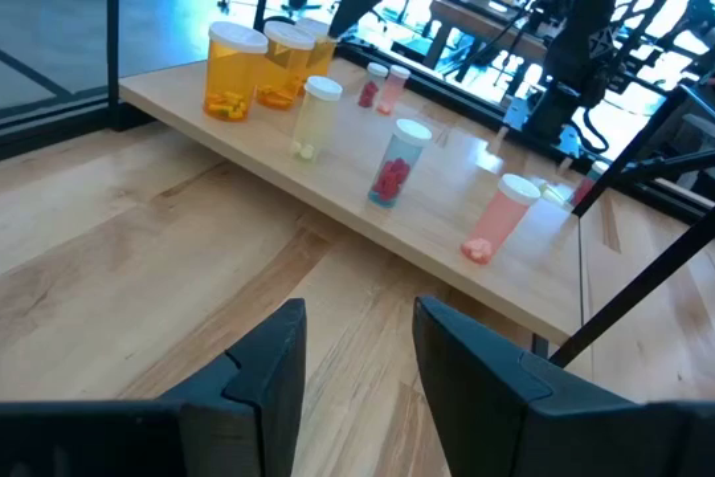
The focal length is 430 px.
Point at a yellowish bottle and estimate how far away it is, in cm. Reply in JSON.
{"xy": [238, 41], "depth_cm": 31.2}
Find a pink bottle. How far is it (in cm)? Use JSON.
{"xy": [518, 194], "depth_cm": 26.8}
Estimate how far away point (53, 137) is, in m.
0.34
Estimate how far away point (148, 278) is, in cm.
26.5
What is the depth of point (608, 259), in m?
0.47
